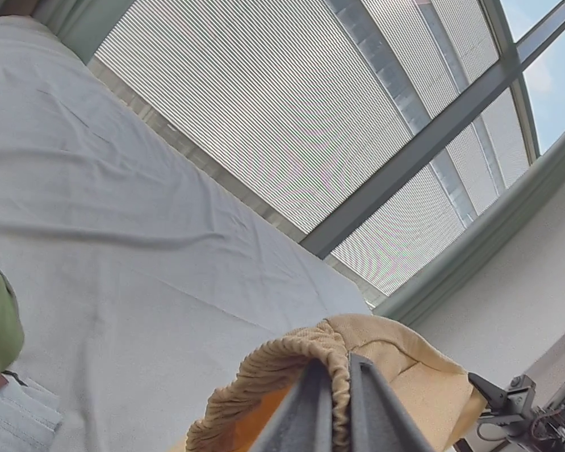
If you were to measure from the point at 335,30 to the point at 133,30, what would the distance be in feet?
2.638

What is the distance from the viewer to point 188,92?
1.095m

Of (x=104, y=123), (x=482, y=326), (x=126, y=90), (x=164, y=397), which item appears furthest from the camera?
(x=482, y=326)

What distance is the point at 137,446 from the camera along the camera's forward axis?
0.294 m

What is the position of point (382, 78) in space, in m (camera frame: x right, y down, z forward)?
(0.461, -0.706, 1.248)

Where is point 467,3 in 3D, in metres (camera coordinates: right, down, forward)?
(0.925, -1.167, 1.087)

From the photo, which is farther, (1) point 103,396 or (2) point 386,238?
(2) point 386,238

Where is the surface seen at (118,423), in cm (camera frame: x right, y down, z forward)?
(-20.3, 23.4, 30.0)

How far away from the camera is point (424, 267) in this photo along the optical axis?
1.824 metres

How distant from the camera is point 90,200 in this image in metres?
0.528

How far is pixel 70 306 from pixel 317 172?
1241 mm

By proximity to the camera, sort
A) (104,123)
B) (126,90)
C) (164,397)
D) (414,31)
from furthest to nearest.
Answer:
(414,31)
(126,90)
(104,123)
(164,397)

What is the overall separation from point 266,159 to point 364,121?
0.518m

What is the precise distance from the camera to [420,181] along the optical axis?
151.7cm

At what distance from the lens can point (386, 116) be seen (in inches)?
53.76

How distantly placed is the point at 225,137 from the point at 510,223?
6.467 feet

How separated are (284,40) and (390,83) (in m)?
0.568

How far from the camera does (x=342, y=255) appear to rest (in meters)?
1.656

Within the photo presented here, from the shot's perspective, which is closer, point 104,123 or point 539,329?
point 104,123

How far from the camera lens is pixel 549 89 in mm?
1408

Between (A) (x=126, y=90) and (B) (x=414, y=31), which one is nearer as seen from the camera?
(A) (x=126, y=90)

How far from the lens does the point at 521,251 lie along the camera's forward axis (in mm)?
1729

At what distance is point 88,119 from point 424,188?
1586mm
